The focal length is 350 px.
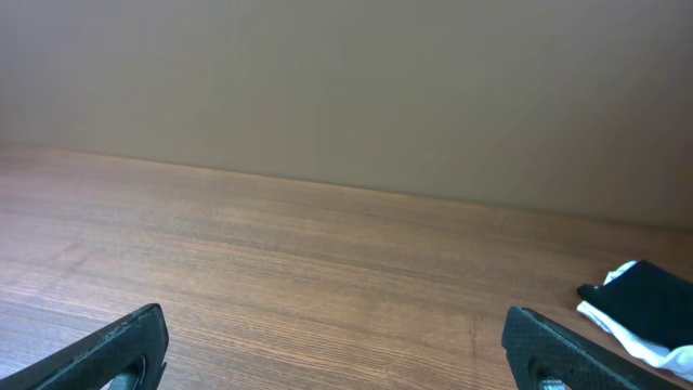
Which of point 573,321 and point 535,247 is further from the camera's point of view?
point 535,247

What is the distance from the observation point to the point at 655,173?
0.529 metres

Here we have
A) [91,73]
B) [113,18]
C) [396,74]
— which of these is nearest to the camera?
[396,74]

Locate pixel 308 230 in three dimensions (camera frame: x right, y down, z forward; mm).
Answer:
(-49, 51, 495)

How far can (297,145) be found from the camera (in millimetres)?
625

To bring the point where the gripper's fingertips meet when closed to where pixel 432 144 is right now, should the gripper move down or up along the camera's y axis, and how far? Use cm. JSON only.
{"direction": "up", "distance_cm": 11.5}

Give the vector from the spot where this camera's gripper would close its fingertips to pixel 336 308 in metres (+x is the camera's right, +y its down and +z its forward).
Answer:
(-0.007, 0.082, 0.264)

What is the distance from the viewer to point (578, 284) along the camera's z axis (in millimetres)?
417

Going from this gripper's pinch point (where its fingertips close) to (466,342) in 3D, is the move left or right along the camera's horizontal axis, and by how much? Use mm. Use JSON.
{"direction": "right", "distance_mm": 115}

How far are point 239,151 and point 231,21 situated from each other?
0.220 m

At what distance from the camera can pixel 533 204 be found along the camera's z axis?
58.4 cm

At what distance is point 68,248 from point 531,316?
511 millimetres

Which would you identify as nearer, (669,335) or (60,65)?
(669,335)

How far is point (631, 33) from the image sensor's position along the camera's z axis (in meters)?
0.463

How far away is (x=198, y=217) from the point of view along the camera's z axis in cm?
51.0

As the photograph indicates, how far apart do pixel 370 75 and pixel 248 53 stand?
0.670ft

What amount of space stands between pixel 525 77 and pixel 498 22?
0.088m

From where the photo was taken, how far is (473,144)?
562 millimetres

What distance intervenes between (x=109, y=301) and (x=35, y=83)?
59.8 cm

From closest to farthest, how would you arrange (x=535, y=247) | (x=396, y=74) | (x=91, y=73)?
(x=535, y=247) → (x=396, y=74) → (x=91, y=73)

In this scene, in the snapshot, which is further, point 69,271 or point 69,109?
point 69,109

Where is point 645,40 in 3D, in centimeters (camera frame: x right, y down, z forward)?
(40.4, -20.4, 46.4)

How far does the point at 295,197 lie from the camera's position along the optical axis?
1.912 feet

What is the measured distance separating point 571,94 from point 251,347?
21.05 inches

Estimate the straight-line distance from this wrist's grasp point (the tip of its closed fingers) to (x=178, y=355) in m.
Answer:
0.267

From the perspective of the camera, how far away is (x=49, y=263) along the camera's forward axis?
396mm

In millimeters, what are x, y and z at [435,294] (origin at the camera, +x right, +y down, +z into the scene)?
(102, 111, 388)
